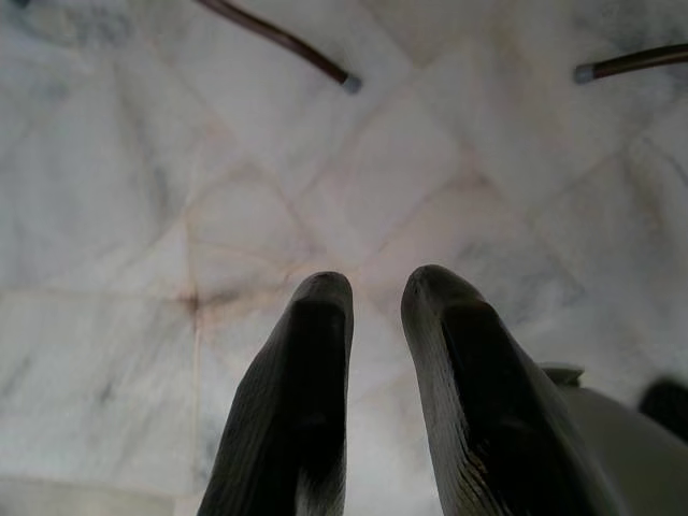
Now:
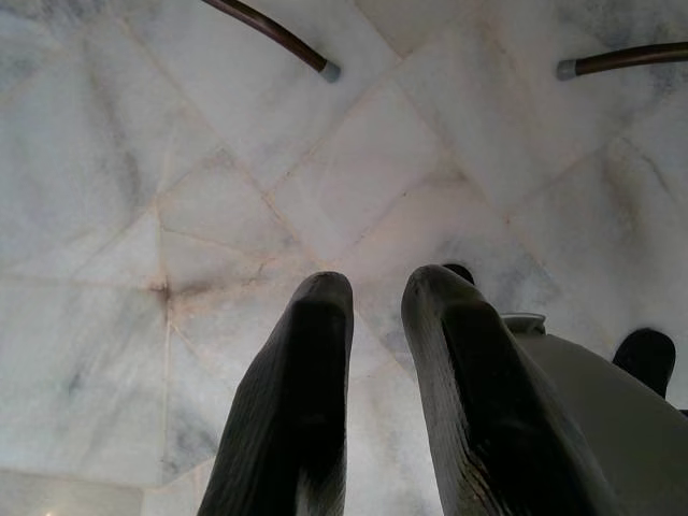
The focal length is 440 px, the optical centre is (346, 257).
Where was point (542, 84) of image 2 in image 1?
[560, 89]
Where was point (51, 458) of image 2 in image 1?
[83, 468]
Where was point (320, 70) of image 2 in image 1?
[342, 82]
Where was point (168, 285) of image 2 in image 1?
[196, 295]
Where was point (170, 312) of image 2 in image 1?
[199, 321]
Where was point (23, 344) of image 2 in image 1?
[56, 356]
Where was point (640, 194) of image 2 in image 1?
[663, 193]
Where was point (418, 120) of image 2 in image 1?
[439, 128]
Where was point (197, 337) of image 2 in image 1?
[225, 345]
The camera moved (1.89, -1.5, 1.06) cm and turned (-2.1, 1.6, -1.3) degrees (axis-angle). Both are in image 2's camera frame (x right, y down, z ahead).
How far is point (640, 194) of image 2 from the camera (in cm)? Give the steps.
In image 1: (663, 193)
Lens distortion: small
Corrected for the turn = (663, 193) rotated by (2.1, -1.6, 1.3) degrees = (648, 185)
Parallax in y = 185 - 194 = -9 px, too small to triangulate
Depth by eye ≈ 61.9 cm
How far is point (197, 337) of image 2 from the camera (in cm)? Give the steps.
In image 1: (225, 345)
Lens distortion: small
Corrected for the turn = (225, 345) rotated by (2.1, -1.6, 1.3) degrees = (211, 326)
Parallax in x = 211 - 197 = 14 px
Pixels from centre = 211 - 346 = -135 px
Depth = (focal length * move right - pixels from centre * move ahead) / parallax = (440 * 1.89 - (-135) * 1.06) / 14 = (831.6 - (-143.1)) / 14 = 974.7 / 14 = 69.6 cm
